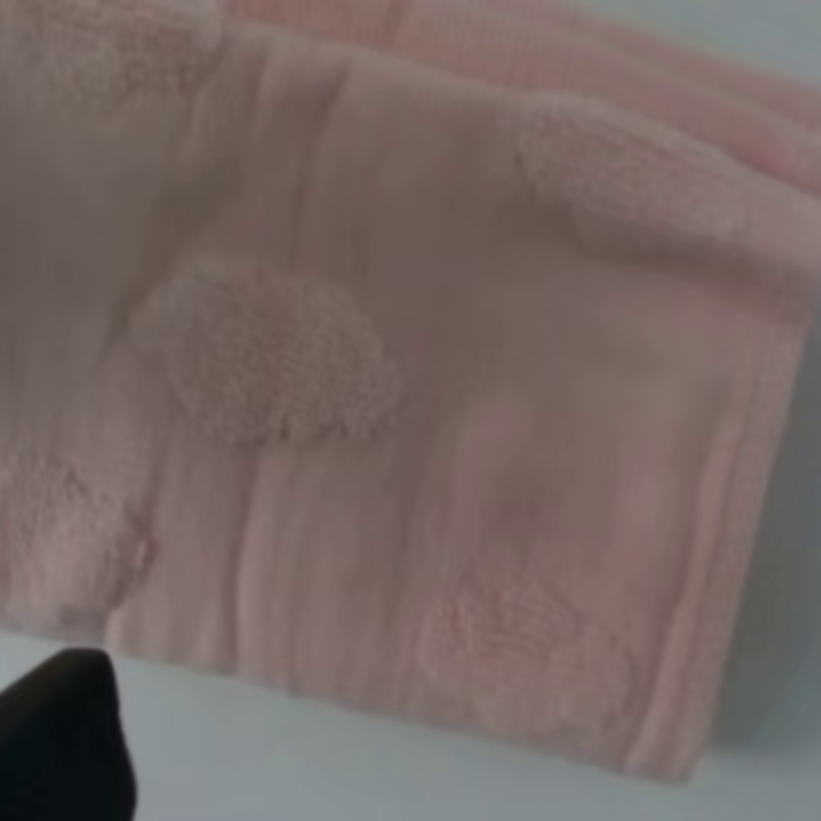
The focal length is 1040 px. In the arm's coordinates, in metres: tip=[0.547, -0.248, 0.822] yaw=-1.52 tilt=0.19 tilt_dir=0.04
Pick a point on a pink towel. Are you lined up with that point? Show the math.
Pink towel: at (366, 372)
Spot straight below the gripper: (489, 497)
Offset right in the picture ≈ -0.022 m
Offset up in the picture ≈ 0.023 m
Picture right, in the arm's axes = (cos(yaw), sin(yaw)) = (cos(-1.52), sin(-1.52)) = (0.051, -0.999)
Picture up, in the arm's axes = (-sin(yaw), cos(yaw)) = (0.999, 0.051)
Move = offset right × picture right + offset up × picture up = -0.022 × (0.051, -0.999) + 0.023 × (0.999, 0.051) = (0.022, 0.023) m
Target = tip + move = (0.547, -0.248) + (0.022, 0.023) = (0.569, -0.225) m
Length of the move = √(0.022² + 0.023²) = 0.032 m
Lined up (within 0.02 m)? 0.032 ≥ 0.02, so no
